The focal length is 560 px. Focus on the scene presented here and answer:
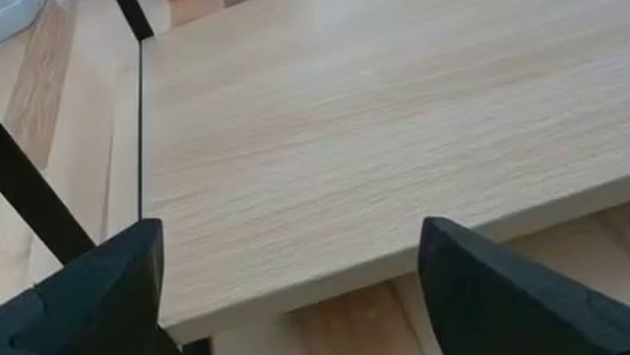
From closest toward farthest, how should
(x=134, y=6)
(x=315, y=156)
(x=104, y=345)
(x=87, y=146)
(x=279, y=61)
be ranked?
(x=104, y=345) < (x=315, y=156) < (x=279, y=61) < (x=134, y=6) < (x=87, y=146)

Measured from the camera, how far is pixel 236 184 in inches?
8.40

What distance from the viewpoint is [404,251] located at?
0.179 m

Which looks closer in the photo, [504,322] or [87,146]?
[504,322]

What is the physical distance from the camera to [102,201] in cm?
29.5

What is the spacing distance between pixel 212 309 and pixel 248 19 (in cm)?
17.9

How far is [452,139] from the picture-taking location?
0.204 meters

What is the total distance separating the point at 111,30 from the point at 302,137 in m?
0.293

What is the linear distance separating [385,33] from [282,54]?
49mm

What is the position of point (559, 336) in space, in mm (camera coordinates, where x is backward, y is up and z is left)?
(-72, -19, -29)

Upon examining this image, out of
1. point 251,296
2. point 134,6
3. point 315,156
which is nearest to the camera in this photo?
point 251,296

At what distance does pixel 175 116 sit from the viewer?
10.05 inches

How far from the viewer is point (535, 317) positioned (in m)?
0.076

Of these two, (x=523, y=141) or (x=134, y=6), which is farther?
(x=134, y=6)

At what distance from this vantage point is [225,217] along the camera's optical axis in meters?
0.203

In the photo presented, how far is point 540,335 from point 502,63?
17.0cm

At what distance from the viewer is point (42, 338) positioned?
60 millimetres

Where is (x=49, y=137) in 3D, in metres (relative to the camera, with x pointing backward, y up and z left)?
(-0.352, 0.026, 0.175)

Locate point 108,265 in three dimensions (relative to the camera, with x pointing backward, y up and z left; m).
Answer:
(-0.081, -0.013, 0.031)

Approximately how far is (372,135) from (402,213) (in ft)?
0.131

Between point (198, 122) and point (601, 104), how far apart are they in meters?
0.155

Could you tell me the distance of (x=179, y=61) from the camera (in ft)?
0.951

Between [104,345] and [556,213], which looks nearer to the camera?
[104,345]
